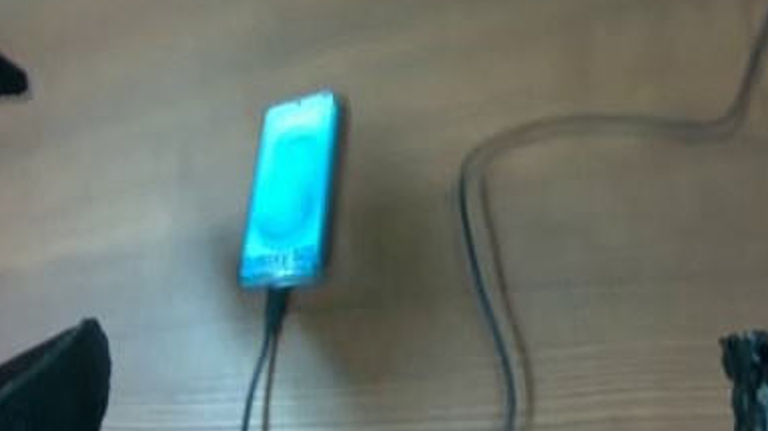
What is the separation between the fingertips and the phone? [cm]
Answer:
38.1
